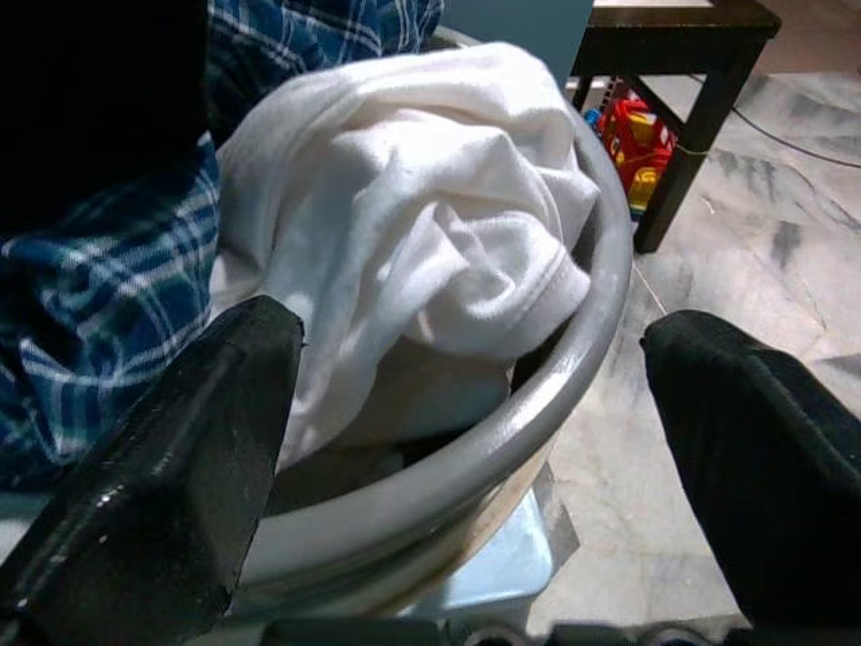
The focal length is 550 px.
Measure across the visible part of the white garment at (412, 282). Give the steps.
Actual size ≈ 10.8 cm
Opposite edges: (361, 62), (447, 428)
Apparent size = √((447 - 361)² + (428 - 62)²) = 376 px
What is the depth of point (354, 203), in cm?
13.1
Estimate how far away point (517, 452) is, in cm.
13.9
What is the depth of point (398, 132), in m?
0.136
